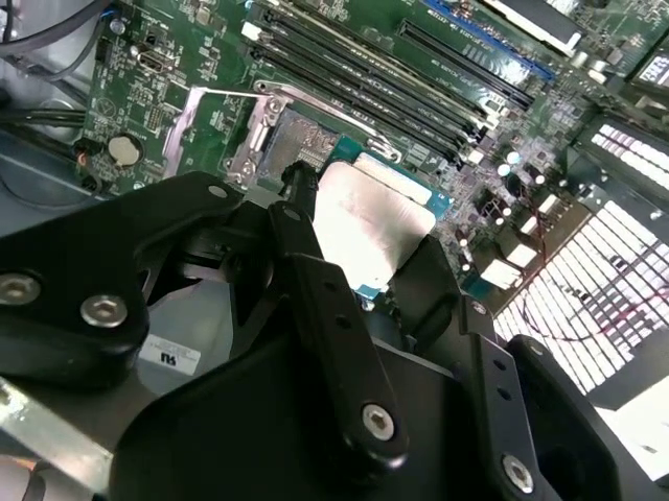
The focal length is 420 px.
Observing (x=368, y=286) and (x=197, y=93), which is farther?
(x=197, y=93)

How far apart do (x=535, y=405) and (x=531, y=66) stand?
204 mm

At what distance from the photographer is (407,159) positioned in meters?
0.274

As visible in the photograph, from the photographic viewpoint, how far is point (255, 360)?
74 mm

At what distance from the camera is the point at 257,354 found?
7.5 cm

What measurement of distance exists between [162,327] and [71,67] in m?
0.178

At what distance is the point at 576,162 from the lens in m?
0.269

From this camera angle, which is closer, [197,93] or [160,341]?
[197,93]

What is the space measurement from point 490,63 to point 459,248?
0.129 meters

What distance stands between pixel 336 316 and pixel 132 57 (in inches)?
9.61

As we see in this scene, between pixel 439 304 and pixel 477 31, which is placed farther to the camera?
pixel 477 31

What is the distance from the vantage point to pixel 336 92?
25.1 cm

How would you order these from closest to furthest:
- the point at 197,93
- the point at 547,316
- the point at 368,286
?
the point at 368,286 → the point at 197,93 → the point at 547,316

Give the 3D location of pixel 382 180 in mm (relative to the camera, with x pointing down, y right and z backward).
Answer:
(-23, 17, -143)

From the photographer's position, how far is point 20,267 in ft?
0.206

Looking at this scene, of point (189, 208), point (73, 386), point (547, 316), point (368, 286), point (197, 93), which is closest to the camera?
point (73, 386)

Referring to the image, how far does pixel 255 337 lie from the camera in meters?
0.095

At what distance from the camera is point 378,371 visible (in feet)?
0.239

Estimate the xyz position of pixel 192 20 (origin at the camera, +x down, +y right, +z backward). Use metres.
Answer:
(-0.131, -0.081, -0.236)

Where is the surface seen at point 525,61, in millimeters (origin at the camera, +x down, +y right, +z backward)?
(-105, 108, -231)

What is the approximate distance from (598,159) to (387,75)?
132 millimetres

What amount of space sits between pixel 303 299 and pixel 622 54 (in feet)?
0.856

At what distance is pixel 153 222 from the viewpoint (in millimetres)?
87
